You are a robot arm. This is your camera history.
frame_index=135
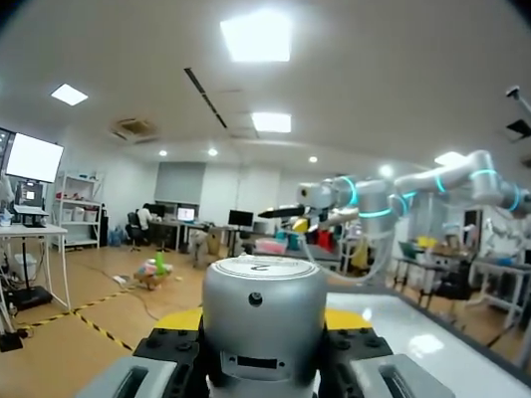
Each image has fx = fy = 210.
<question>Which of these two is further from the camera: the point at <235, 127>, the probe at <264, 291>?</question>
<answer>the point at <235, 127></answer>
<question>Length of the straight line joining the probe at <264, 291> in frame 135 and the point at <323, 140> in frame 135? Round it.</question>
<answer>about 406 centimetres</answer>
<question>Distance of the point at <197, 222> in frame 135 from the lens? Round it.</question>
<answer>about 490 centimetres</answer>
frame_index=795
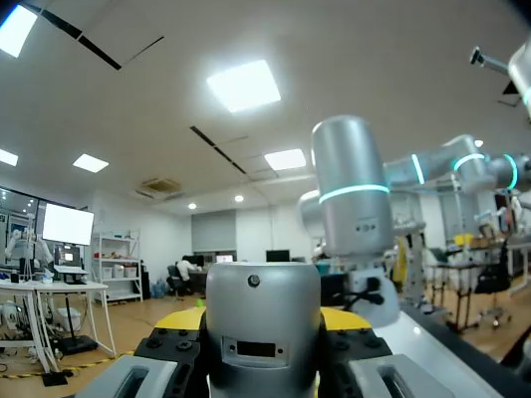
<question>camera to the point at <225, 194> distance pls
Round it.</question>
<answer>about 480 centimetres</answer>
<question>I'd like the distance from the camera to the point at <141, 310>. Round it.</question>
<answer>about 300 centimetres</answer>
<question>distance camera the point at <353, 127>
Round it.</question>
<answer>about 26 centimetres</answer>
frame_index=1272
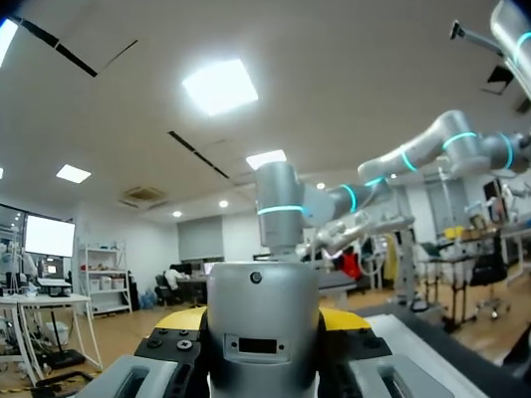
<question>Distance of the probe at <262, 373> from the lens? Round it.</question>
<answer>about 6 centimetres</answer>
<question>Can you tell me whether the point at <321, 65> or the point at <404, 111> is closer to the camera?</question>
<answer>the point at <321, 65></answer>
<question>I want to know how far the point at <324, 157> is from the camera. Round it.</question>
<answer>about 355 centimetres</answer>
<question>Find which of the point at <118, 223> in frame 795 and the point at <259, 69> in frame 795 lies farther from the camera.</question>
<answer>the point at <118, 223> in frame 795</answer>
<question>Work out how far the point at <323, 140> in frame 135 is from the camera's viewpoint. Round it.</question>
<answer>about 380 centimetres</answer>
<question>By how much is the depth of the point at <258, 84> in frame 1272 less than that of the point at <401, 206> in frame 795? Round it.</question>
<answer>222 centimetres</answer>
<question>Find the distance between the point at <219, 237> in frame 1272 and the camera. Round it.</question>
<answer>about 528 centimetres</answer>
